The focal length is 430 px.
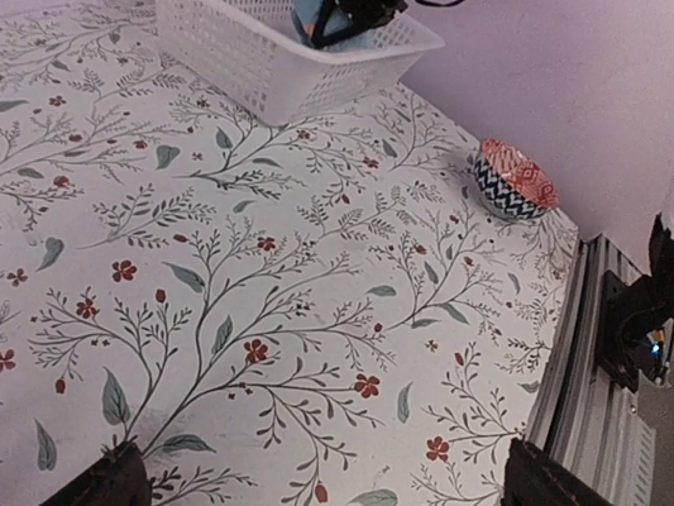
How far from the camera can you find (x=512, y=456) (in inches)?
3.60

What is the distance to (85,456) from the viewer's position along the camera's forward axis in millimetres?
168

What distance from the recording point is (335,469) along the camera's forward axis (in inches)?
8.63

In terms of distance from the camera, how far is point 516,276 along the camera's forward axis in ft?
1.37

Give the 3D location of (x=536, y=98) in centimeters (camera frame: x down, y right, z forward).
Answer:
(-23.7, 30.8, 58.6)

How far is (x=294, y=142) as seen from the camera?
0.41 m

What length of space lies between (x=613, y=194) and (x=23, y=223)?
28.73 inches

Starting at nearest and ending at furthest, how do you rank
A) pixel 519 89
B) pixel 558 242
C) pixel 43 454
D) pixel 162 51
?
pixel 43 454 → pixel 162 51 → pixel 558 242 → pixel 519 89

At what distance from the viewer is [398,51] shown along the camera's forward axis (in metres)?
0.43

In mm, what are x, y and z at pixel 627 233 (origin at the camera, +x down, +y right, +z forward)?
(-31, 469, 589)

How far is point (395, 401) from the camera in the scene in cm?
26.5

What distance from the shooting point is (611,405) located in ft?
1.15

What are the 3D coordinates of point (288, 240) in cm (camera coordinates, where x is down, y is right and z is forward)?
(-0.9, -3.6, 32.0)

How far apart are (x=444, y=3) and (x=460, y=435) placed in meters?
0.62

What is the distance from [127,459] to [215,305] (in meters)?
0.18

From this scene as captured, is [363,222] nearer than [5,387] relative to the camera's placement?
No

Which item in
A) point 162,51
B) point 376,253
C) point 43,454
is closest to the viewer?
point 43,454

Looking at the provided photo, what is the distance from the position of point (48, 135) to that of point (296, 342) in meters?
0.26

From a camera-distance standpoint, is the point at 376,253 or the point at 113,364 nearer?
the point at 113,364

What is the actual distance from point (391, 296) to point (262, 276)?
10.1 cm

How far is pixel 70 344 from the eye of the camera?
7.88 inches

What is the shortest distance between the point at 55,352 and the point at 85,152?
0.17 meters

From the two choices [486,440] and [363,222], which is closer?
[486,440]
